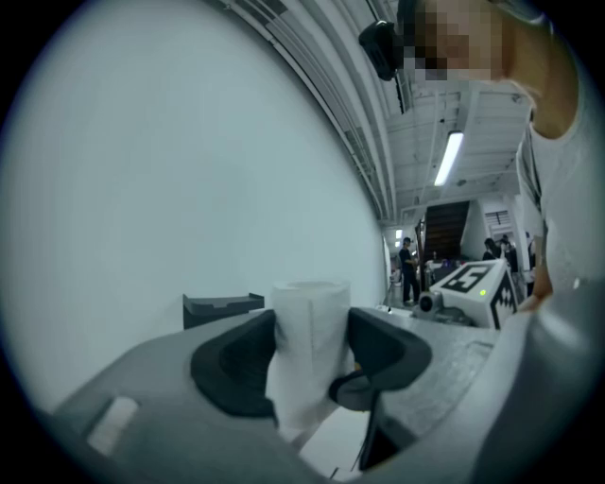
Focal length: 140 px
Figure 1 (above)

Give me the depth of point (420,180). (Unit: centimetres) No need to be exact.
209
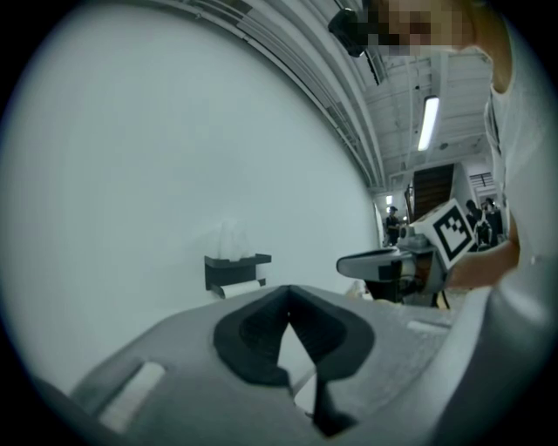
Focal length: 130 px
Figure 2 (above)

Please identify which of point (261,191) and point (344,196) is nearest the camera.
point (261,191)
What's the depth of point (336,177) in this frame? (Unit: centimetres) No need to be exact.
108
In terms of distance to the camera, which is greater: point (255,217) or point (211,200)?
point (255,217)
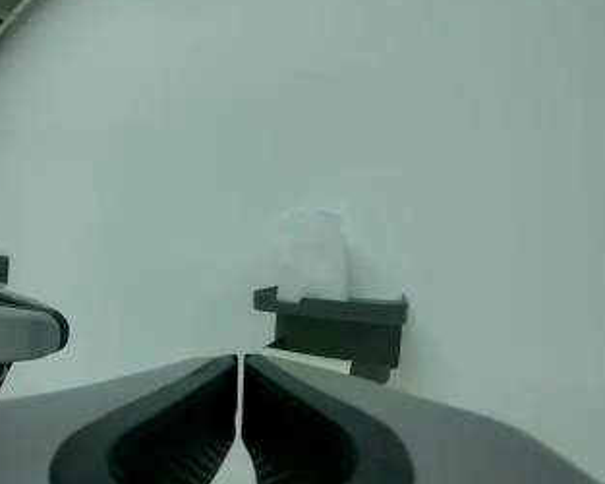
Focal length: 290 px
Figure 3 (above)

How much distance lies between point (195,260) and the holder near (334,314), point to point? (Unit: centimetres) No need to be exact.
25
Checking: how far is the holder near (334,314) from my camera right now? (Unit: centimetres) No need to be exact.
29
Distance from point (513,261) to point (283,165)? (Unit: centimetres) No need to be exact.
31
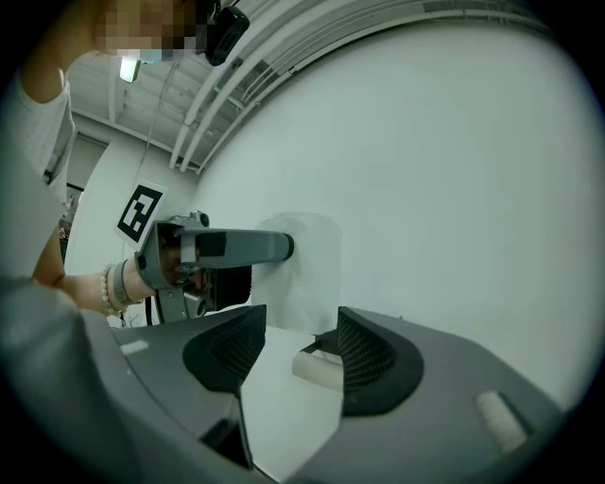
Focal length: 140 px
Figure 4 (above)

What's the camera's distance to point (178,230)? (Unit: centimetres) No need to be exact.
10
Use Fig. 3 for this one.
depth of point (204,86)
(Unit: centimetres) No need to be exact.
46
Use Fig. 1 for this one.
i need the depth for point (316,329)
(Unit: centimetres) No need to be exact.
7
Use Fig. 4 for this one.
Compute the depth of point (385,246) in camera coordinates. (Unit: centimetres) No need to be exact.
22
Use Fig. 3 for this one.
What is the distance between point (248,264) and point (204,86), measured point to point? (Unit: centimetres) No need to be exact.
34
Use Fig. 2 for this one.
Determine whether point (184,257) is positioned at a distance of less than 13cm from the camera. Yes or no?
no
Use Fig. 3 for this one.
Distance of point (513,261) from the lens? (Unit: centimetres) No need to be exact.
30
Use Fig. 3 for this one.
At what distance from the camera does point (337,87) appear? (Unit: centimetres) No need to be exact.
39
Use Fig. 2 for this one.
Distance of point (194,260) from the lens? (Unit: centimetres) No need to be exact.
28
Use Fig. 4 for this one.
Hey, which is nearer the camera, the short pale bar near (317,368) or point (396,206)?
short pale bar near (317,368)
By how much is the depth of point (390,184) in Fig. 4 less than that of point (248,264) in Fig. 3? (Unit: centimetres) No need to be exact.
17
